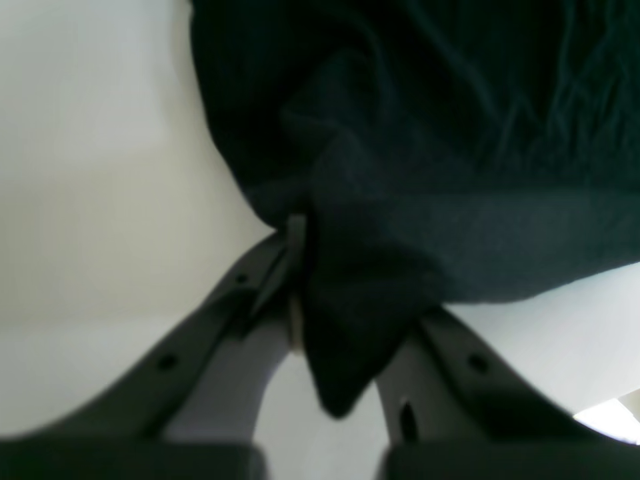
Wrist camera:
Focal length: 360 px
**Question:** Tell me the distance from the viewpoint to the surface at (x=197, y=272).
**Answer:** Around 22.1 centimetres

**Question:** Compare the surface at (x=414, y=370) with the surface at (x=150, y=246): which one is closer to the camera?
**Answer:** The surface at (x=414, y=370)

**Question:** What depth would a depth sensor at the camera report for the surface at (x=179, y=236)?
**Answer:** Around 21.9 centimetres

**Question:** Need depth of the surface at (x=131, y=321) from the camera.
**Answer:** Around 20.9 centimetres

**Question:** Let me check the distance from the surface at (x=98, y=315) to the surface at (x=197, y=207).
**Answer:** Around 8.1 centimetres

**Question:** Please compute the straight-line distance between the surface at (x=414, y=370) and the surface at (x=179, y=236).
**Answer:** Around 18.0 centimetres

